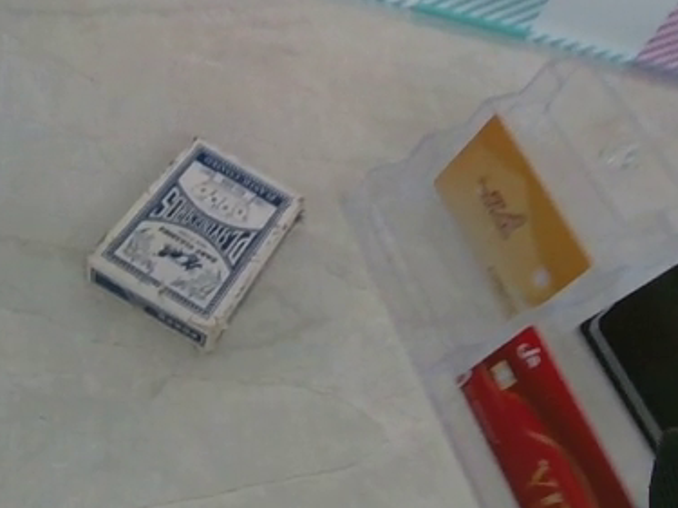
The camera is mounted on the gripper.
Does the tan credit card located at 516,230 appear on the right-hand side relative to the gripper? Yes
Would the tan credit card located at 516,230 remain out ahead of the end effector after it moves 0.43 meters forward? No
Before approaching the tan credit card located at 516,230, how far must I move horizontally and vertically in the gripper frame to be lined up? Right by 0.100 meters / down by 0.083 meters
